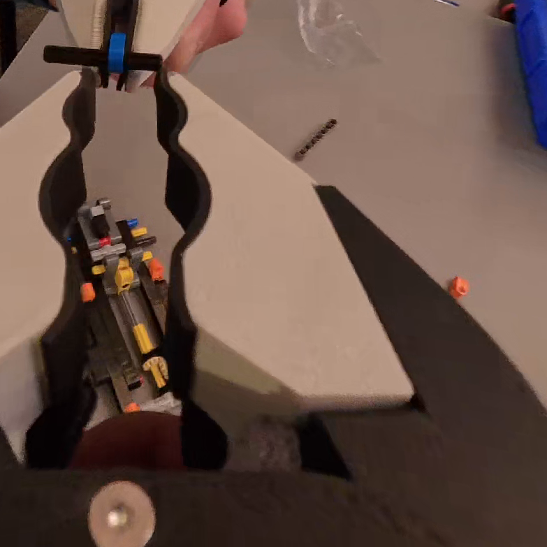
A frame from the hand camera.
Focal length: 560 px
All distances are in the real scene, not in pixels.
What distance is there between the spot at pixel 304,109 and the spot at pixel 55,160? 42.0 cm
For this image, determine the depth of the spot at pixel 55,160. 9.1 cm
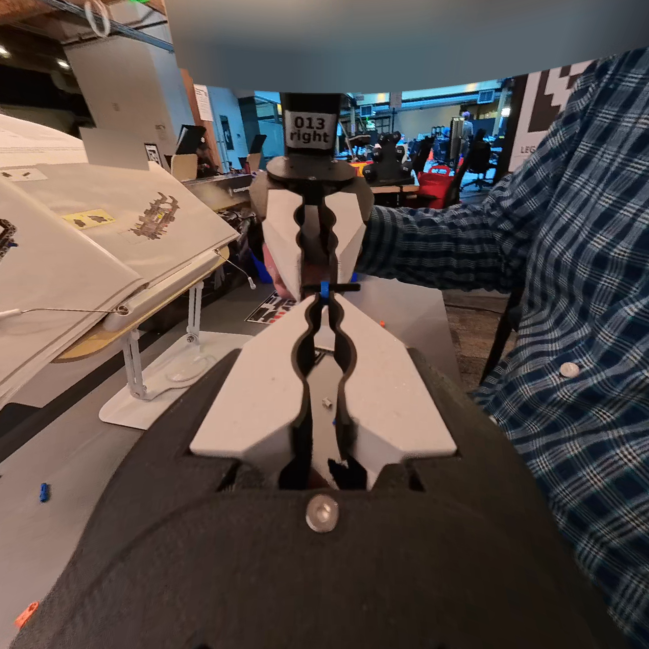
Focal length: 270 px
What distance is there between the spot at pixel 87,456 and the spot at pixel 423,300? 62.3 cm
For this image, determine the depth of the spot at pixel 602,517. 14.9 cm
